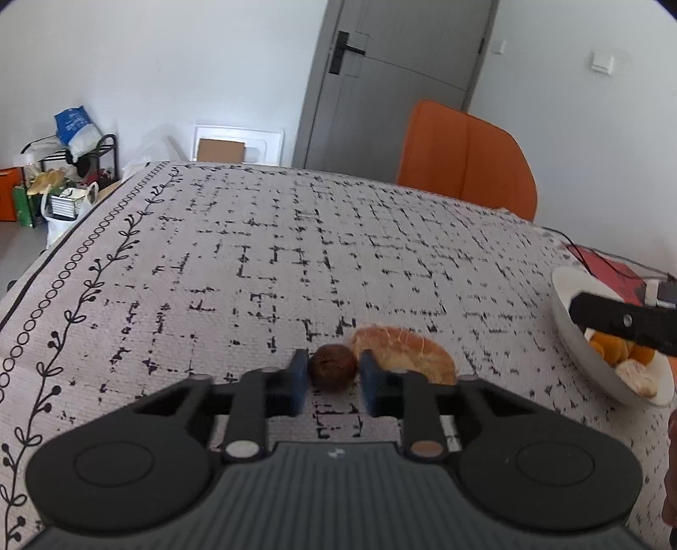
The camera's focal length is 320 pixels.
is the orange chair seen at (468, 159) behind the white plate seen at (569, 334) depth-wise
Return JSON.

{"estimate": true}

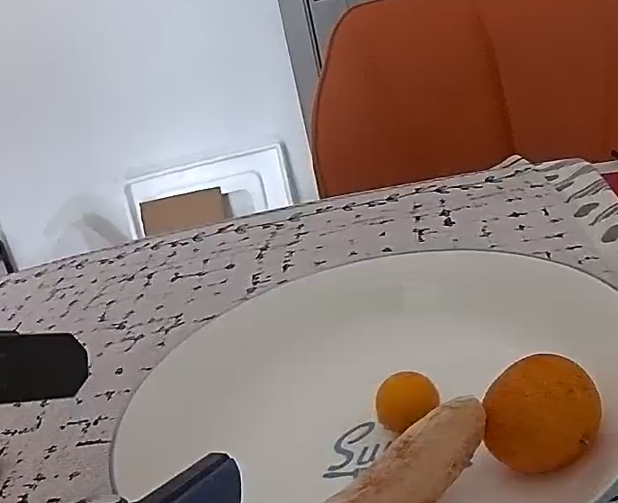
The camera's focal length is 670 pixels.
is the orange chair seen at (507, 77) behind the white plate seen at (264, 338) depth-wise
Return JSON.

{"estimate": true}

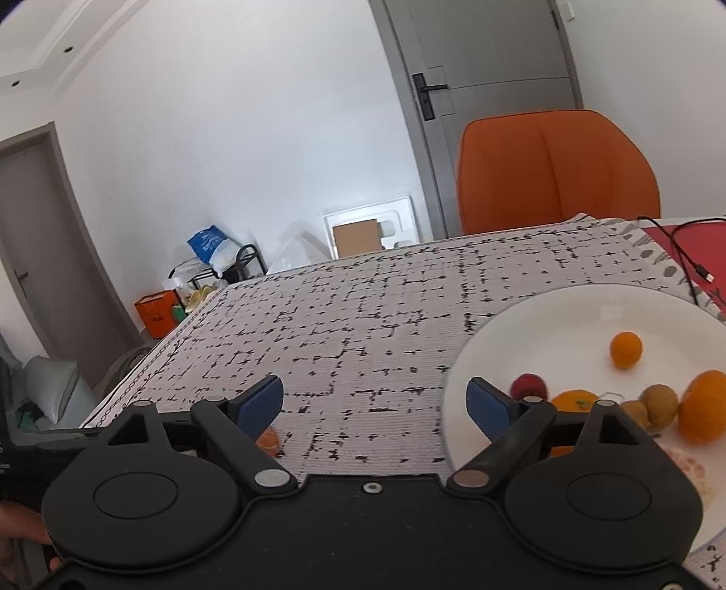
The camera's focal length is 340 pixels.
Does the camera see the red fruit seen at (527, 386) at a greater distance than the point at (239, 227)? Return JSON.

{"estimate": false}

